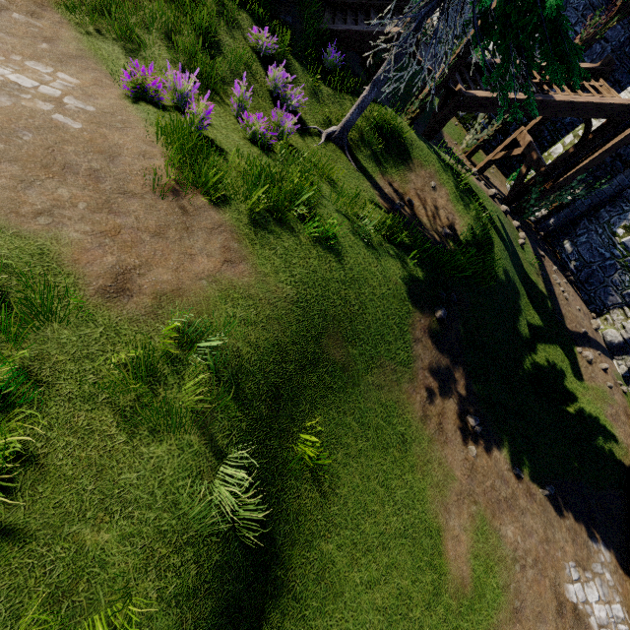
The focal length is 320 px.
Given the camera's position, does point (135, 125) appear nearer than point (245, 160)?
Yes

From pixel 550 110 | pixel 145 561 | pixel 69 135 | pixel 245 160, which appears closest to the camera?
pixel 145 561

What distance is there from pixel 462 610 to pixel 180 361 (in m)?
5.71

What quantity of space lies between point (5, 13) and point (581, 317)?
664 inches

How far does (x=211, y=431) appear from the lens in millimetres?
3365

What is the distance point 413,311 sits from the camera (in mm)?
6625

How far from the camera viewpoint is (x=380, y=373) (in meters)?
5.79

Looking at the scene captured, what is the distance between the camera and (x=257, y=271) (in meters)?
4.61

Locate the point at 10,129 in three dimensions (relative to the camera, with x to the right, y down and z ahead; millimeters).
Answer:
(-3676, -2239, 3801)

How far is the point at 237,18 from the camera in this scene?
7.59 metres

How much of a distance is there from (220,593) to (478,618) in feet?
14.8

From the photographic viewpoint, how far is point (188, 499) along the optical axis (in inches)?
117

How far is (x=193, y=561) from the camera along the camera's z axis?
9.23 ft

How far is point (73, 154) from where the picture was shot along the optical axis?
4.00m

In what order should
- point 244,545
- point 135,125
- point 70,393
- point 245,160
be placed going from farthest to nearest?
point 245,160 > point 135,125 > point 244,545 > point 70,393

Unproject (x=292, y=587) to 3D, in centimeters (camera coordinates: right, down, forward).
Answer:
(-27, 330, 382)

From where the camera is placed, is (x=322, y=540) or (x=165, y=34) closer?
(x=322, y=540)

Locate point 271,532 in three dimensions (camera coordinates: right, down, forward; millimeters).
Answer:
(-523, 2593, 3764)

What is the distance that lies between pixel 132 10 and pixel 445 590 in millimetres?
12019

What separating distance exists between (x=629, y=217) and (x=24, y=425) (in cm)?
1828

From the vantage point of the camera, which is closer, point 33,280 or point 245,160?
point 33,280

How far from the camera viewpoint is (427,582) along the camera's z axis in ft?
15.8

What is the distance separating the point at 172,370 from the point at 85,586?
1.78m
